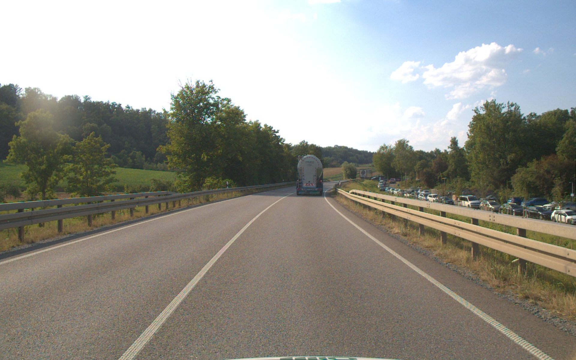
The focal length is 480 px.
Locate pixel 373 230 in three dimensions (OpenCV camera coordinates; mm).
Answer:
(2390, 1509, 14253)

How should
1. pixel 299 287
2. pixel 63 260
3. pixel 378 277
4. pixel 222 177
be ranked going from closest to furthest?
pixel 299 287 < pixel 378 277 < pixel 63 260 < pixel 222 177

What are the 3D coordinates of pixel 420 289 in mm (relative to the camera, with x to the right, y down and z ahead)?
(1777, 1493, 6761)

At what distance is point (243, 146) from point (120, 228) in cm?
4260

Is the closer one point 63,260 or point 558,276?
point 558,276

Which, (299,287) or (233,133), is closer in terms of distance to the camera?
(299,287)

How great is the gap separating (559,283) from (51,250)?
9105mm

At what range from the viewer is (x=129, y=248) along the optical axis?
10231mm

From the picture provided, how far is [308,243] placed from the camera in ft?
37.1

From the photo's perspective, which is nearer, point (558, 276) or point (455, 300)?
point (455, 300)

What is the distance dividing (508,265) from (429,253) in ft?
7.17

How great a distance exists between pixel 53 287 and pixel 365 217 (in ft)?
47.2

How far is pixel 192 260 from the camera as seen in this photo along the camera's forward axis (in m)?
8.73

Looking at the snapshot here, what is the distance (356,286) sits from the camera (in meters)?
6.83

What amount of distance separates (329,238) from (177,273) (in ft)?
17.7

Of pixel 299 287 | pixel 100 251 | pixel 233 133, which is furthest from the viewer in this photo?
pixel 233 133

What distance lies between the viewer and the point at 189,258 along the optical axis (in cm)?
898

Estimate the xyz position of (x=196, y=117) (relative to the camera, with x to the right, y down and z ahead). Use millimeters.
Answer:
(-11172, -6528, 55952)

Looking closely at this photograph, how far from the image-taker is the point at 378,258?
30.7ft

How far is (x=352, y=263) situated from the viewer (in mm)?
8605

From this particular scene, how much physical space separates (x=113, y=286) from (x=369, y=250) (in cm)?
559

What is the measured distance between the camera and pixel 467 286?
22.8 ft

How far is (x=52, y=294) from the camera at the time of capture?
6.11 m
